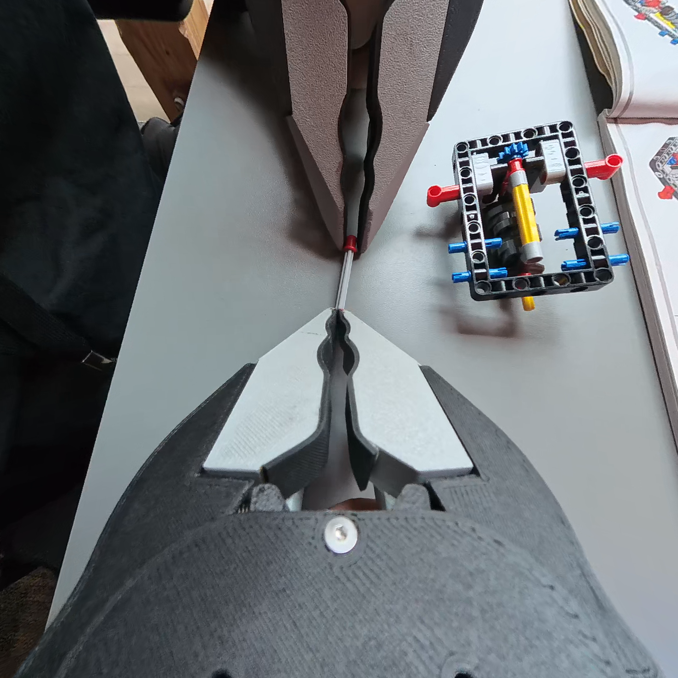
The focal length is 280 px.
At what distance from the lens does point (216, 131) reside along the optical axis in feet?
0.61

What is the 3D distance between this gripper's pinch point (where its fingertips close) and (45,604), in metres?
1.09

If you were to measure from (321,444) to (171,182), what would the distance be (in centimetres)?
18.9

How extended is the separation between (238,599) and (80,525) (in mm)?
144

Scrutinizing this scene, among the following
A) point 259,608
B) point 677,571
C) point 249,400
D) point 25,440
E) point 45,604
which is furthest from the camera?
point 45,604

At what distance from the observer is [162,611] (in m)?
0.04

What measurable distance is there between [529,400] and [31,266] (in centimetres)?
26.4

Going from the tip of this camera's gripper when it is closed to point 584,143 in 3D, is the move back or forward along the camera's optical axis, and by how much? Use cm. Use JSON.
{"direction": "forward", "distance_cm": 2.8}

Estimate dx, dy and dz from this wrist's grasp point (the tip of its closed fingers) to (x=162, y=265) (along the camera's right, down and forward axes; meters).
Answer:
(-0.100, -0.028, 0.010)

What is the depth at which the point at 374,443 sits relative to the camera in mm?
70

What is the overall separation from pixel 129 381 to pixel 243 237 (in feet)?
0.33

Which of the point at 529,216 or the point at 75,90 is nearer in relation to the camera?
the point at 529,216

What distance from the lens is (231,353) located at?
150mm

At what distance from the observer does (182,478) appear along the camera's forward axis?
62 mm

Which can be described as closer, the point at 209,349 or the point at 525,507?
the point at 525,507

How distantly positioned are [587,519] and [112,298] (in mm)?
281

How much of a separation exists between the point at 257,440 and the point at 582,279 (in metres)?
0.15

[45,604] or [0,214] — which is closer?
[0,214]

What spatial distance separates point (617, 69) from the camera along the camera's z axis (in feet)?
0.57

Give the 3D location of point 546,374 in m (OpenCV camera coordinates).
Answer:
(0.107, 0.018, 0.146)

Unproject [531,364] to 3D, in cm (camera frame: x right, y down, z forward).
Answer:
(10.0, 1.3, 14.7)

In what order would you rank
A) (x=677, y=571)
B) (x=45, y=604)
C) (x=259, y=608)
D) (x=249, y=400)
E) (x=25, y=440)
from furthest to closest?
(x=45, y=604), (x=25, y=440), (x=677, y=571), (x=249, y=400), (x=259, y=608)

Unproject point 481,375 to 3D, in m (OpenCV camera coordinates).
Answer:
(0.073, 0.019, 0.147)

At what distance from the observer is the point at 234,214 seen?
0.17m

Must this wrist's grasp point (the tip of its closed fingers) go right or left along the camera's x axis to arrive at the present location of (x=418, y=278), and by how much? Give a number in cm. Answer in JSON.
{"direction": "right", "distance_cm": 4.5}

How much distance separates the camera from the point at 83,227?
16.7 cm

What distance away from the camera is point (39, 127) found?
147mm
